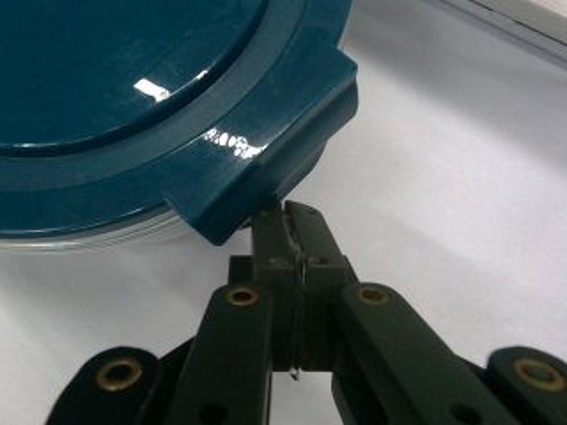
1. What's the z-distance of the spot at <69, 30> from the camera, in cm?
It's roughly 7.8 centimetres from the lens.
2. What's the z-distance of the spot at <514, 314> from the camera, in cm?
It's roughly 13.7 centimetres from the lens.
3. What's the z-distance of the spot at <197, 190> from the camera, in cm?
It's roughly 6.7 centimetres from the lens.
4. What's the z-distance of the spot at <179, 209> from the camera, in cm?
It's roughly 6.6 centimetres from the lens.
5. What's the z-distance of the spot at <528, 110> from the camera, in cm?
It's roughly 16.0 centimetres from the lens.
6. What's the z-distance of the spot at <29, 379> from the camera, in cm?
It's roughly 13.2 centimetres from the lens.
